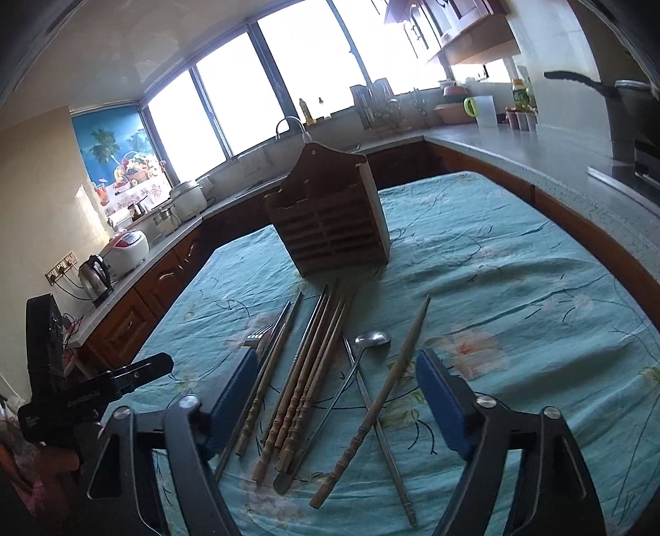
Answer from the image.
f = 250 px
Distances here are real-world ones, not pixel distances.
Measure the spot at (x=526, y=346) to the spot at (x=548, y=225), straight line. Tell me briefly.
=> Roughly 23.0 centimetres in a straight line.
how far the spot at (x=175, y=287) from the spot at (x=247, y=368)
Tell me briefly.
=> About 134.4 centimetres.
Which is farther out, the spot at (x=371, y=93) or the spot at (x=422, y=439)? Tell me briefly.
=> Looks like the spot at (x=371, y=93).
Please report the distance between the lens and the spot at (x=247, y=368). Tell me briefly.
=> Close to 9.8 centimetres.
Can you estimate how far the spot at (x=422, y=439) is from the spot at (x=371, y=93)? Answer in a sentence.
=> That's roughly 168.8 centimetres.
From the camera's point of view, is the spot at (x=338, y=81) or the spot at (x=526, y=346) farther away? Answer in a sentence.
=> It's the spot at (x=338, y=81).
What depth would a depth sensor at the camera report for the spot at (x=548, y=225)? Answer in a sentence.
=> I'd estimate 26.6 centimetres.
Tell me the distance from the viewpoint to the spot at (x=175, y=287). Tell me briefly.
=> Close to 116.6 centimetres.
